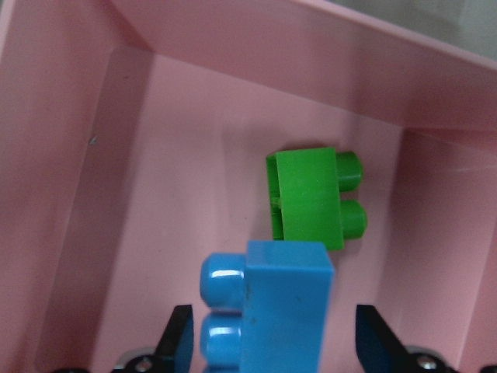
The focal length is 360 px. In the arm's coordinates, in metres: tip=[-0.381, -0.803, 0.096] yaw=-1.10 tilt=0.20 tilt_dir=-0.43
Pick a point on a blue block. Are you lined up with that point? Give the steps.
Blue block: at (266, 295)
Where the gripper would land: (278, 317)
Offset right in the picture ≈ -0.008 m
Offset up in the picture ≈ 0.014 m
Picture right, in the arm's axes = (cos(yaw), sin(yaw)) = (cos(-1.10), sin(-1.10)) = (0.454, -0.891)
Picture up, in the arm's axes = (-sin(yaw), cos(yaw)) = (0.891, 0.454)
Move = offset right × picture right + offset up × picture up = -0.008 × (0.454, -0.891) + 0.014 × (0.891, 0.454) = (0.009, 0.013) m
Goal = tip + move = (-0.381, -0.803) + (0.009, 0.013) = (-0.372, -0.790) m
Distance to move = √(0.009² + 0.013²) = 0.016 m
Lined up (within 0.02 m)? 0.016 < 0.02, so yes
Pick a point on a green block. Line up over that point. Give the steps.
Green block: at (307, 179)
Where the gripper would land: (278, 317)
Offset right in the picture ≈ 0.033 m
Offset up in the picture ≈ 0.063 m
Picture right, in the arm's axes = (cos(yaw), sin(yaw)) = (cos(-1.10), sin(-1.10)) = (0.454, -0.891)
Picture up, in the arm's axes = (-sin(yaw), cos(yaw)) = (0.891, 0.454)
Move = offset right × picture right + offset up × picture up = 0.033 × (0.454, -0.891) + 0.063 × (0.891, 0.454) = (0.071, -0.001) m
Goal = tip + move = (-0.381, -0.803) + (0.071, -0.001) = (-0.310, -0.804) m
Distance to move = √(0.071² + (-0.001)²) = 0.071 m
Lined up already (within 0.02 m)? 0.071 ≥ 0.02, so no
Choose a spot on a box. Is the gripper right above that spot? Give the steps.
Box: at (145, 110)
Where the gripper would land: (278, 317)
Offset right in the picture ≈ -0.068 m
Offset up in the picture ≈ 0.112 m
Picture right, in the arm's axes = (cos(yaw), sin(yaw)) = (cos(-1.10), sin(-1.10)) = (0.454, -0.891)
Picture up, in the arm's axes = (-sin(yaw), cos(yaw)) = (0.891, 0.454)
Move = offset right × picture right + offset up × picture up = -0.068 × (0.454, -0.891) + 0.112 × (0.891, 0.454) = (0.069, 0.111) m
Goal = tip + move = (-0.381, -0.803) + (0.069, 0.111) = (-0.312, -0.692) m
Distance to move = √(0.069² + 0.111²) = 0.131 m
Lined up (within 0.02 m)? 0.131 ≥ 0.02, so no
